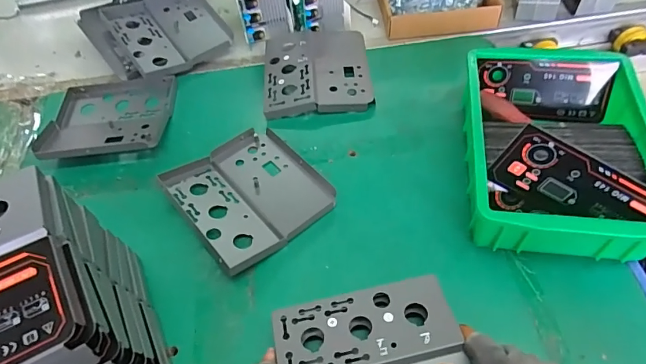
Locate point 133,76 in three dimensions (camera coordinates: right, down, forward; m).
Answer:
(-0.280, -0.155, 0.630)

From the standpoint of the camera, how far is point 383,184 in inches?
19.52

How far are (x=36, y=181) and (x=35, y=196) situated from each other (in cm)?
1.7

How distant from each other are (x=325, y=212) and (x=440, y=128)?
18.5 cm

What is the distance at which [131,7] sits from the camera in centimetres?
67.6

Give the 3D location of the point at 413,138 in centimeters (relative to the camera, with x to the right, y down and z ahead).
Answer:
(11.2, -5.4, 53.1)

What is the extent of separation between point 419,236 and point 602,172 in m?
0.177

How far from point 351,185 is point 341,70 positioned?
18.6cm

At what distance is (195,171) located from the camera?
51.5cm

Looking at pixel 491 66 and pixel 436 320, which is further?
pixel 491 66

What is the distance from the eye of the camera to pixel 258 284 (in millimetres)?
434

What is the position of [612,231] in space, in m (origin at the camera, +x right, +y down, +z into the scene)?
(0.265, 0.045, 0.390)

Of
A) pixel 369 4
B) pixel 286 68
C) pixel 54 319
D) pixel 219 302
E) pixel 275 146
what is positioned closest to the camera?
pixel 54 319

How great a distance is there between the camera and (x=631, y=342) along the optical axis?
0.381 m

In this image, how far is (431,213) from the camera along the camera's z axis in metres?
0.471

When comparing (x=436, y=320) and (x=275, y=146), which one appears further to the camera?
(x=275, y=146)

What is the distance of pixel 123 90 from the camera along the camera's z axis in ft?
2.057

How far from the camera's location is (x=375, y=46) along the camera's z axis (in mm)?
675

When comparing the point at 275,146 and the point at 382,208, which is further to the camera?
the point at 275,146

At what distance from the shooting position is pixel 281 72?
0.593m

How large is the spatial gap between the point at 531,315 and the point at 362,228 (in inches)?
7.16

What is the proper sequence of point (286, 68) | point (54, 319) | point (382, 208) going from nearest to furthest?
point (54, 319) → point (382, 208) → point (286, 68)

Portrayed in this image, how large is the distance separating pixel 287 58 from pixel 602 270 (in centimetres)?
46.2
